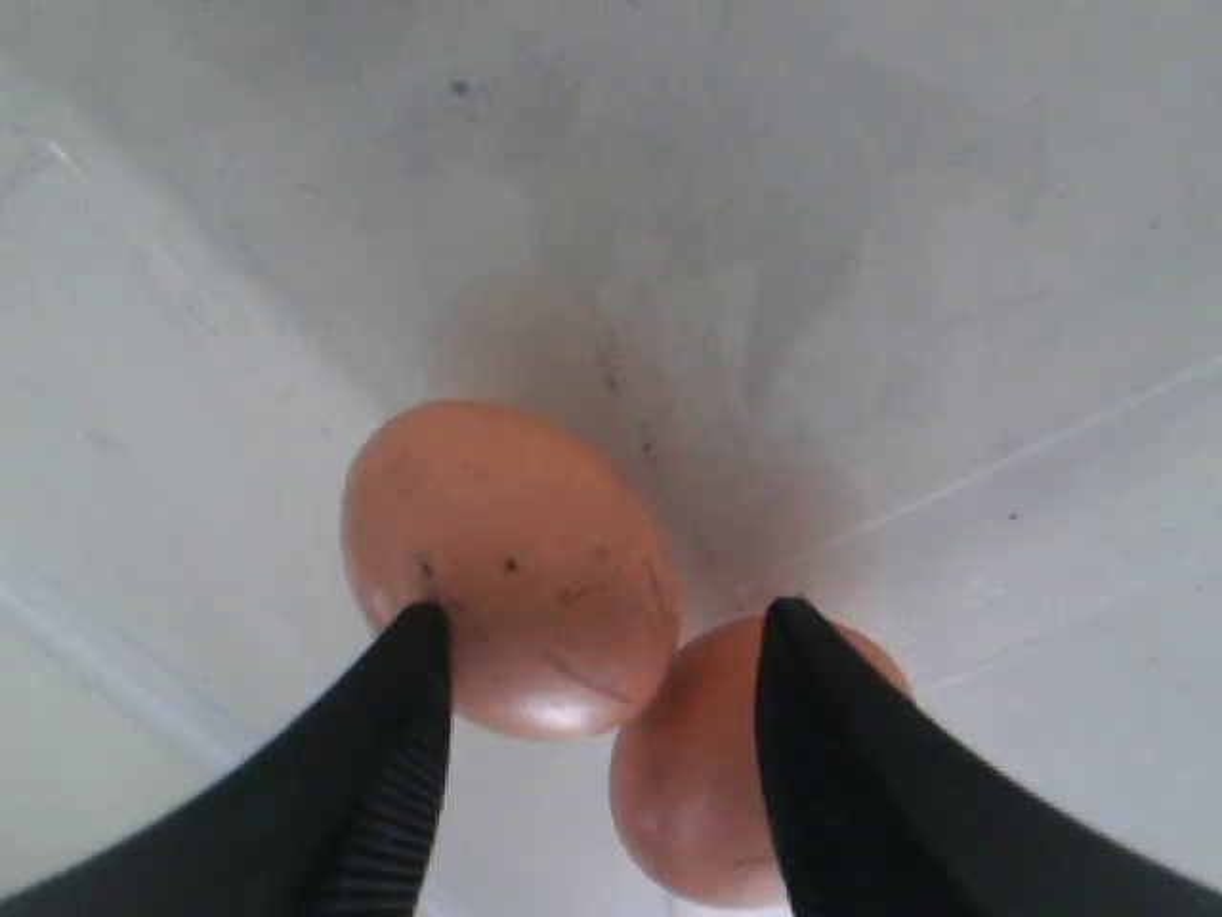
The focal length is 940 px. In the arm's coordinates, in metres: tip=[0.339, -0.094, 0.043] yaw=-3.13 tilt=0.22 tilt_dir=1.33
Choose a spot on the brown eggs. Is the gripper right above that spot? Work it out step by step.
Brown eggs: pixel (506, 564)
Where the gripper would land: (603, 668)
Offset right in the image ≈ -0.012 m
Offset up in the image ≈ 0.013 m
Image right, in the arm's axes = (cos(yaw), sin(yaw)) = (cos(-3.13), sin(-3.13)) = (-1.000, -0.012)
Image up, in the arm's axes = (-sin(yaw), cos(yaw)) = (0.012, -1.000)
Move = offset right × image right + offset up × image up = -0.012 × (-1.000, -0.012) + 0.013 × (0.012, -1.000) = (0.012, -0.013) m
Goal = tip + move = (0.339, -0.094) + (0.012, -0.013) = (0.351, -0.107) m
Length of the move = √(0.012² + (-0.013)²) = 0.018 m
Lined up (within 0.02 m)? 0.018 < 0.02, so yes
